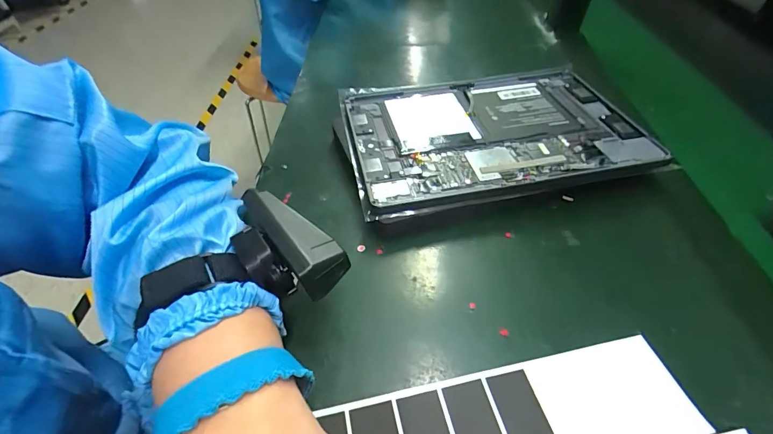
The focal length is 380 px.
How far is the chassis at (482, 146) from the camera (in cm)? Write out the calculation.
Opposite edges: (362, 212), (668, 152)
True size ≈ 29.4 cm
Apparent size = √((668 − 362)² + (212 − 152)²) = 312 px
Depth = focal length × true size ÷ apparent size = 380 × 29.4 ÷ 312 = 35.8 cm
